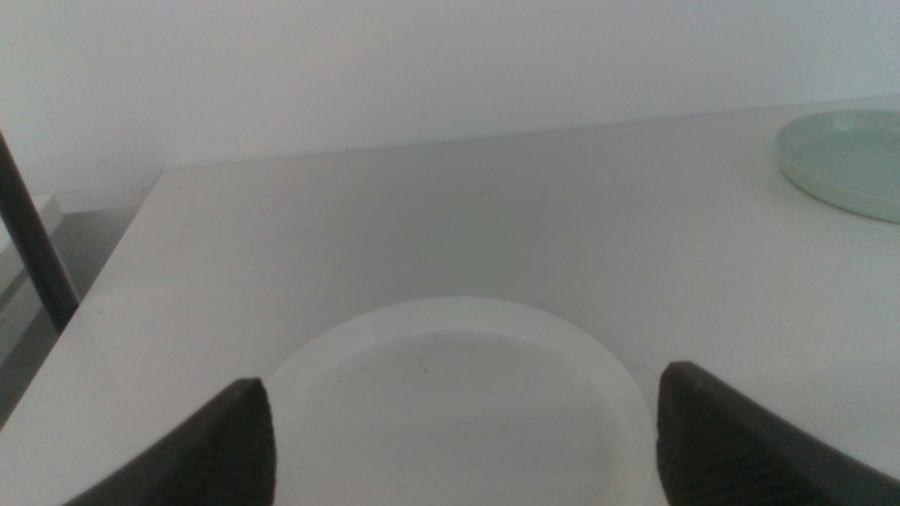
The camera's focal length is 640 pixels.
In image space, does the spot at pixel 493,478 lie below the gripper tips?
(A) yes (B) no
(A)
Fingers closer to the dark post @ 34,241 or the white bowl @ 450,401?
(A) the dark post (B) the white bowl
(B)
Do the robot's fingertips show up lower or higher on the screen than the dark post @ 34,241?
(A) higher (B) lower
(B)
